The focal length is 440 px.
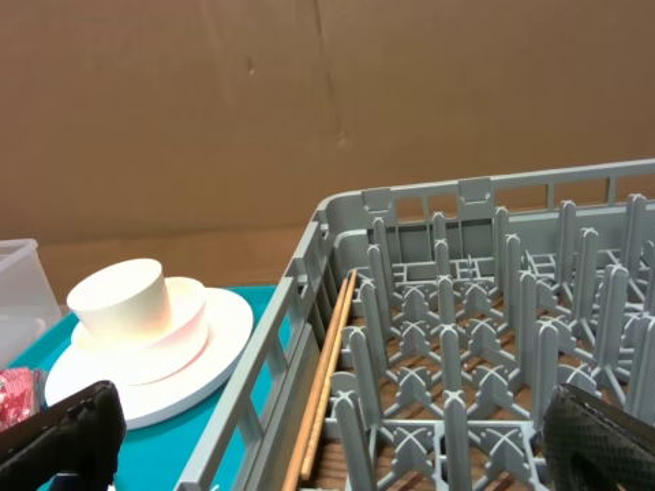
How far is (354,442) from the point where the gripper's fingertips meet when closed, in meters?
0.15

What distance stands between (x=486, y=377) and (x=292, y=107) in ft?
1.44

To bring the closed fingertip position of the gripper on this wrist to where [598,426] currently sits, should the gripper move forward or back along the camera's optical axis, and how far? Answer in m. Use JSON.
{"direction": "back", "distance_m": 0.019}

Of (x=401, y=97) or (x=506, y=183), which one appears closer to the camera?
(x=506, y=183)

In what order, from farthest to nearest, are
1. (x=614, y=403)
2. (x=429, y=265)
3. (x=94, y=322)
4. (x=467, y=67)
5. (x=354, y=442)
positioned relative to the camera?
(x=467, y=67), (x=429, y=265), (x=94, y=322), (x=614, y=403), (x=354, y=442)

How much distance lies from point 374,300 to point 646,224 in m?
0.27

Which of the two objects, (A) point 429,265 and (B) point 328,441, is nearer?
(B) point 328,441

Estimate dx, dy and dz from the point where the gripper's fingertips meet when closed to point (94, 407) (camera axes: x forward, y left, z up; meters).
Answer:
(-0.009, 0.046, 0.003)

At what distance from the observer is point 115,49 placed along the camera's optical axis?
626mm

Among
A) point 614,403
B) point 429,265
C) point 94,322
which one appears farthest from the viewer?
point 429,265

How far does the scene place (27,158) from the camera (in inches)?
30.17

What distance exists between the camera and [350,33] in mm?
538

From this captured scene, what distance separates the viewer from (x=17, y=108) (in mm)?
721

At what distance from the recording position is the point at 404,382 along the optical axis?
0.30 metres

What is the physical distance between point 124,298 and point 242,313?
11.3cm

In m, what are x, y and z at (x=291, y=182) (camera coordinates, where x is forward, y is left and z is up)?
(0.651, 0.053, 0.093)

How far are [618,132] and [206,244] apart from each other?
1.877ft

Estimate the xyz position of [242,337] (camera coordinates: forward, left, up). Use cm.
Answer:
(40.1, 7.7, -8.3)

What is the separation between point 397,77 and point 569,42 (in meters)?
0.19

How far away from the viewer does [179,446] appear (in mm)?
329

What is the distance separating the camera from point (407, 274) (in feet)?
1.51

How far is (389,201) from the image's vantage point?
0.45 meters

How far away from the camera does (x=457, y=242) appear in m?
0.45

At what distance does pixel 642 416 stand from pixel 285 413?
20.9cm

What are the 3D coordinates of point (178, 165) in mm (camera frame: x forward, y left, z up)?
(687, 231, 124)

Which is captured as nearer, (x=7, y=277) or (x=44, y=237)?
(x=7, y=277)

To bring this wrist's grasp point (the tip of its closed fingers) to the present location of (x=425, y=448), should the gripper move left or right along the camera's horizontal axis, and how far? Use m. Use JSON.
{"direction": "right", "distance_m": 0.059}
